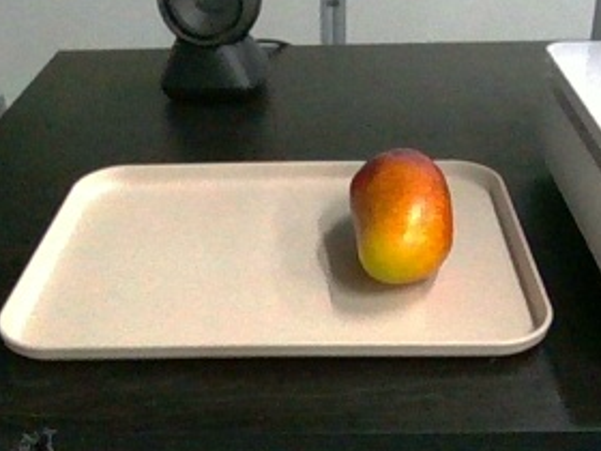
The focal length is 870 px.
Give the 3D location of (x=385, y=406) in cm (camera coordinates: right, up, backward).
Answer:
(4.1, -8.8, -41.3)

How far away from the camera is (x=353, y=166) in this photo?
0.62m

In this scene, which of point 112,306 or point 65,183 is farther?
point 65,183

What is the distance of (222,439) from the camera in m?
0.40

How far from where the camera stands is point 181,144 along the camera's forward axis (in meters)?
0.70

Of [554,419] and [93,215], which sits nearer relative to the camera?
[554,419]

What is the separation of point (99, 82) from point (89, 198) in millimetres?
246

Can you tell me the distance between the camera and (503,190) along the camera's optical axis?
1.893ft

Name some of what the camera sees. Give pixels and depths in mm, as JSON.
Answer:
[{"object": "mango", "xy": [400, 217], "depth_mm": 481}]

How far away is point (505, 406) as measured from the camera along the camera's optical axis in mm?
407

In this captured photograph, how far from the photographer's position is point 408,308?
48.1 centimetres

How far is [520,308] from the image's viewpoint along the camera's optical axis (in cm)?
47.4

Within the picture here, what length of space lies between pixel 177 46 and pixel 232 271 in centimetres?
32.0

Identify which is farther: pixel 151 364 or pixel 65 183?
pixel 65 183

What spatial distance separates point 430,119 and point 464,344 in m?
0.33

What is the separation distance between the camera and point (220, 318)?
482 millimetres

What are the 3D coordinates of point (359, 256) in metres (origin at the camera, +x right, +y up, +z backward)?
(0.034, -0.018, -0.492)

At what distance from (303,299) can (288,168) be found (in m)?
0.16
